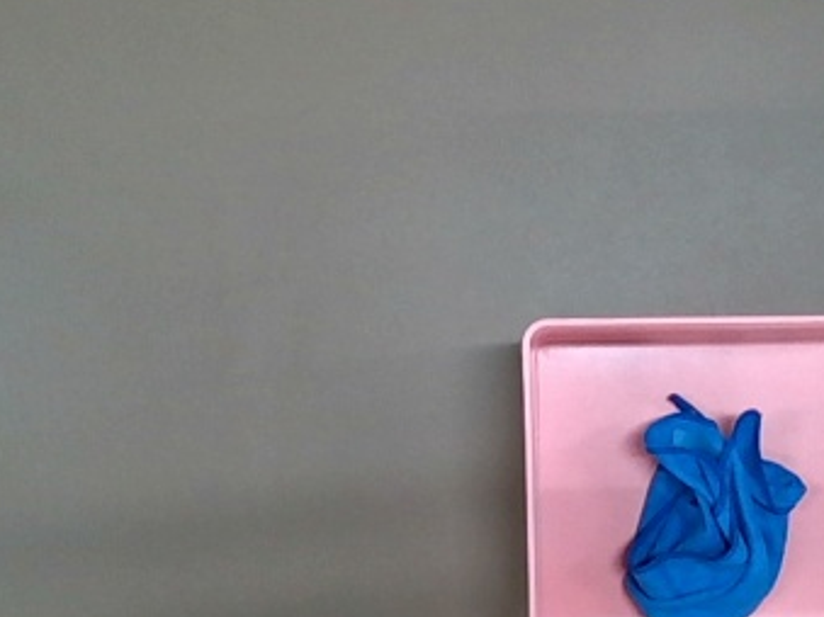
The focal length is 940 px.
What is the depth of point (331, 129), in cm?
61.8
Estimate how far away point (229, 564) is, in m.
0.64
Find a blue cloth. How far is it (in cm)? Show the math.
Pixel: (706, 557)
Opposite edges: (640, 515), (785, 536)
Apparent span = √((785 − 640)² + (536 − 515)²) = 147 px
Actual span ≈ 9.7 cm
Depth = focal length × actual span / apparent span = 940 × 9.7 / 147 = 62.0 cm
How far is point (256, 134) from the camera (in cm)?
61.7
